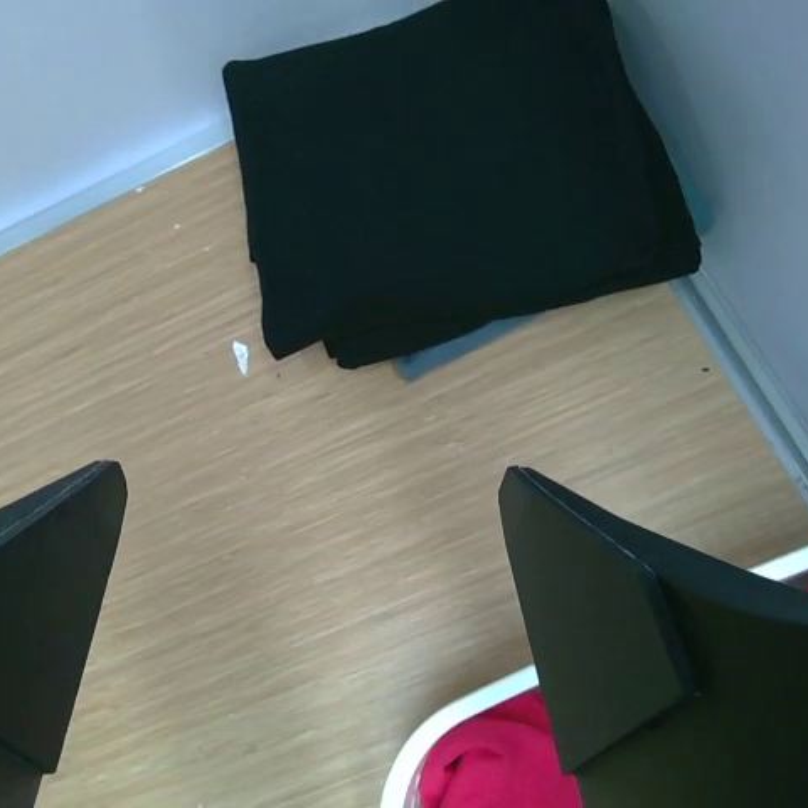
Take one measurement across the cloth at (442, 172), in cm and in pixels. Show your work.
True span ≈ 26.2 cm
Opposite edges: (248, 228), (645, 115)
Span in pixels = √((645 − 248)² + (228 − 115)²) = 413 px
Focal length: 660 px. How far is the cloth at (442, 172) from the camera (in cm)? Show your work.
Depth = focal length × true span ÷ span in pixels = 660 × 26.2 ÷ 413 = 41.9 cm
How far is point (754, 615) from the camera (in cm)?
6.5
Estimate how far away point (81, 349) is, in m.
0.544
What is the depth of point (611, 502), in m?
0.426
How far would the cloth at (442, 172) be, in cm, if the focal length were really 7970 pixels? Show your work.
Depth = focal length × true span ÷ span in pixels = 7970 × 26.2 ÷ 413 = 505.6 cm
